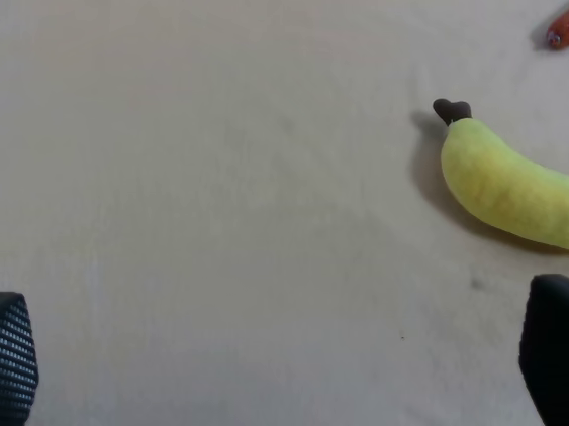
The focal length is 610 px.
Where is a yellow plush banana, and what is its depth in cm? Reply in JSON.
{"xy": [517, 196], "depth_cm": 39.0}
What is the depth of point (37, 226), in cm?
40.8
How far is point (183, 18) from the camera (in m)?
0.53
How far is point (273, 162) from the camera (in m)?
0.45
